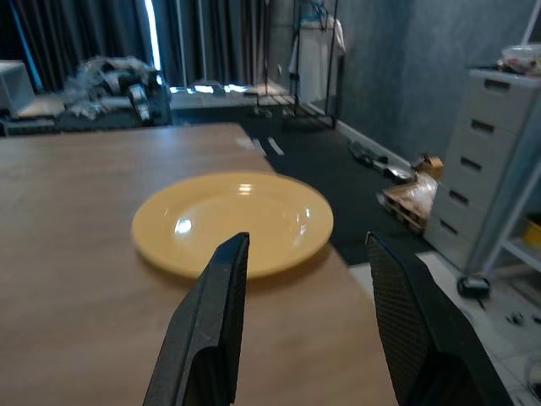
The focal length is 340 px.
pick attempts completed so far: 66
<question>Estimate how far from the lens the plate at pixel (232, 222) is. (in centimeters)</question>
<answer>38.6 cm</answer>
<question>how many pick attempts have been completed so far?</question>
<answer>66 pick attempts</answer>
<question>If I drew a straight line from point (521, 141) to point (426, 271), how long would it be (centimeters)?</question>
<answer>133.5 cm</answer>
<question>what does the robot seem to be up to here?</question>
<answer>it looks like the gripper is open and lined up to grab the plate.</answer>
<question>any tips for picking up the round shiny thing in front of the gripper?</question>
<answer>grip it gently by the rim</answer>
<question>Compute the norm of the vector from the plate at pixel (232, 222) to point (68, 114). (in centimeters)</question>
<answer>159.4 cm</answer>
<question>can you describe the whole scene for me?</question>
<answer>a yellow plate sits on a wooden-looking table, with two dark gripper fingers in the foreground. behind it is a dim room with dark curtains, a light-coloured drawer unit on the right and some clutter on the floor.</answer>
